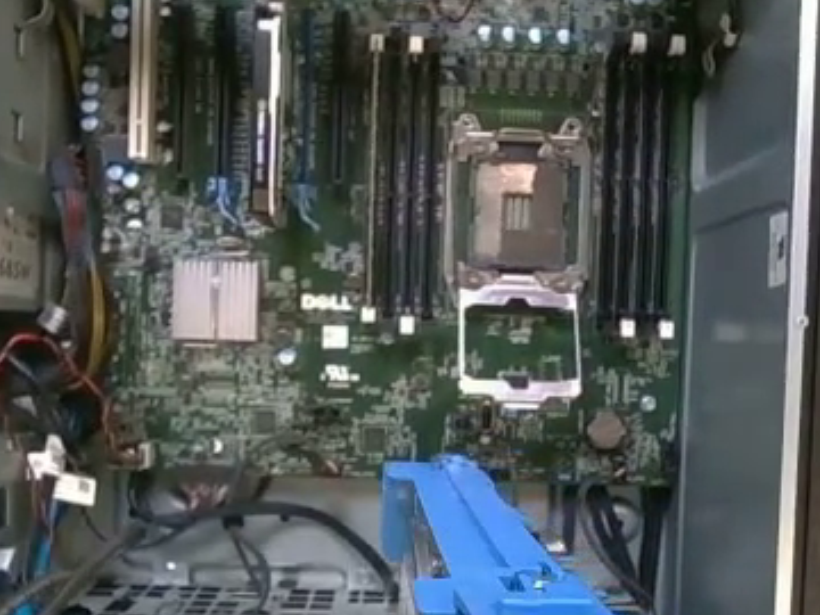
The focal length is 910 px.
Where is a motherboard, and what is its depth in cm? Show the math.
Location: (392, 185)
Edge pixels: (102, 195), (682, 203)
Span in the image = √((682 - 102)² + (203 - 195)²) = 580 px
Real span ≈ 31.1 cm
Depth = focal length · real span / span in the image = 910 · 31.1 / 580 = 48.8 cm
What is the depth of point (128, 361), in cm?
48.7
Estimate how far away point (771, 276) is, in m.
0.365
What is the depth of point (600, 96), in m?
0.485
